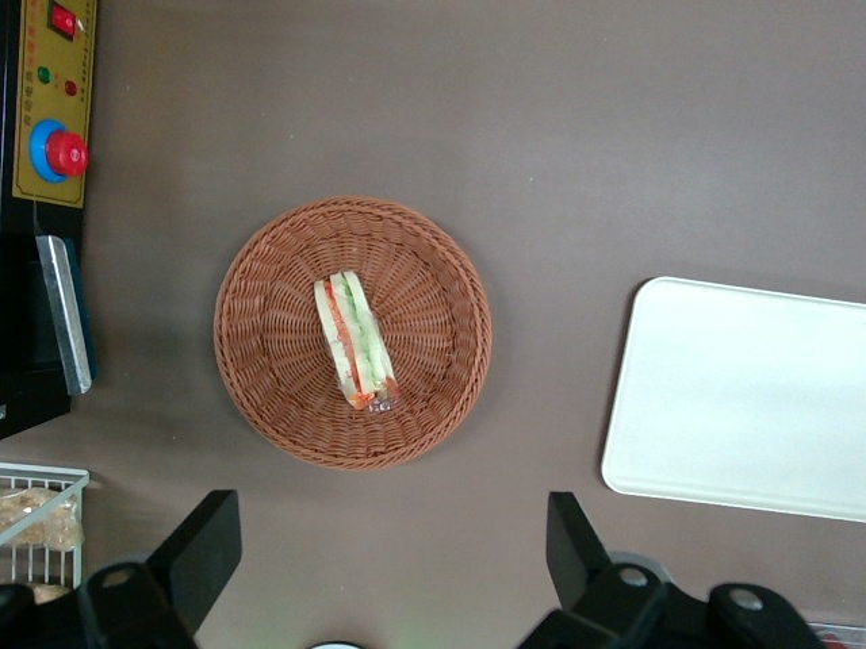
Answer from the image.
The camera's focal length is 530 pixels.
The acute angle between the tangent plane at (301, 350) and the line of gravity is 89 deg.
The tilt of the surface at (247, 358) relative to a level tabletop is 54 deg.
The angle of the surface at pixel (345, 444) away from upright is 37 deg.
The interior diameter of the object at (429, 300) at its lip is 275 millimeters.
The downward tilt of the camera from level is 81 deg.
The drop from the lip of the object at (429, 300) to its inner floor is 44 millimeters.
